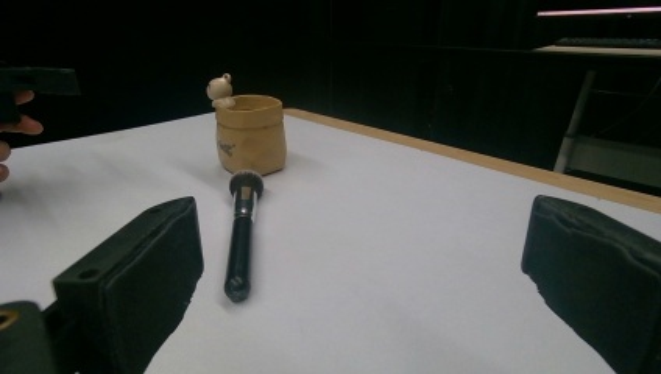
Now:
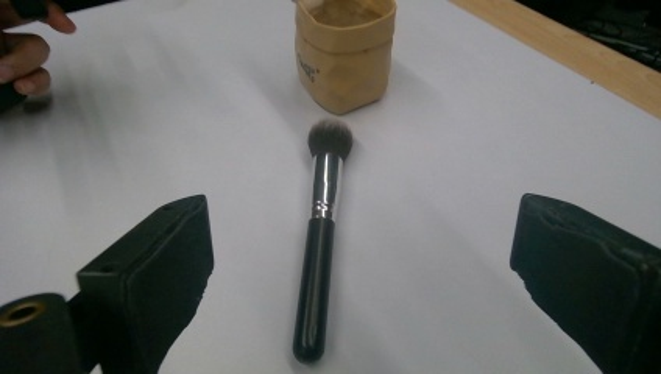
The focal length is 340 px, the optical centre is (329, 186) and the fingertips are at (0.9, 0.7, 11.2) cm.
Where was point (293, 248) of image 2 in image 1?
[221, 246]
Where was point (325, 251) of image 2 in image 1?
[246, 233]
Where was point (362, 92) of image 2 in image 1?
[268, 159]
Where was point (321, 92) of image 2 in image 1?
[237, 162]
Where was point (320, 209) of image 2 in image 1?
[241, 212]
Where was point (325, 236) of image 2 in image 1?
[245, 226]
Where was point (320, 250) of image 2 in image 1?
[242, 231]
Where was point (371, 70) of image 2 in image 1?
[272, 142]
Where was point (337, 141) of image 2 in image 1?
[251, 180]
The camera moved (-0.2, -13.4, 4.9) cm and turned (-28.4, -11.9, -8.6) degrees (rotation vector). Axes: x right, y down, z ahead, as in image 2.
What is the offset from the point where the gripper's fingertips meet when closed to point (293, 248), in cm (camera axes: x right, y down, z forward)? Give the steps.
Match in image 1: (221, 246)
Lens distortion: small
With the camera's turn undone = (221, 246) rotated by (28.4, 11.9, 8.6) degrees = (298, 62)
Parallax in y = 62 - 248 = -186 px
Pixels from centre = 62 - 186 = -124 px
Depth = (focal length * move down - pixels from centre * move ahead) / parallax = (340 * (-13.4) - (-124) * 4.9) / (-186) = (-4556 - (-607.6)) / (-186) = -3948.4 / (-186) = 21.2 cm
Right of the camera = (x - centre x) * depth / focal length = (293 - 329) * 21.2 / 340 = -2.2 cm
Down from the camera = (y - centre y) * depth / focal length = (248 - 186) * 21.2 / 340 = 3.9 cm
Offset = (right, down, depth) - fingertips = (-2.2, 3.9, 21.2) - (0.9, 0.7, 11.2) = (-3.1, 3.2, 10.0) cm
Would closing now pinch that exact spot? no
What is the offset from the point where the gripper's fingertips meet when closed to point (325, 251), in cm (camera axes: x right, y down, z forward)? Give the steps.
Match in image 1: (246, 233)
Lens distortion: small
With the camera's turn undone = (246, 233) rotated by (28.4, 11.9, 8.6) degrees = (323, 52)
Parallax in y = 52 - 251 = -199 px
Pixels from centre = 52 - 186 = -134 px
Depth = (focal length * move down - pixels from centre * move ahead) / parallax = (340 * (-13.4) - (-134) * 4.9) / (-199) = (-4556 - (-656.6)) / (-199) = -3899.4 / (-199) = 19.6 cm
Right of the camera = (x - centre x) * depth / focal length = (325 - 329) * 19.6 / 340 = -0.2 cm
Down from the camera = (y - centre y) * depth / focal length = (251 - 186) * 19.6 / 340 = 3.7 cm
Offset = (right, down, depth) - fingertips = (-0.2, 3.7, 19.6) - (0.9, 0.7, 11.2) = (-1.1, 3.0, 8.4) cm
Would closing now pinch that exact spot? no
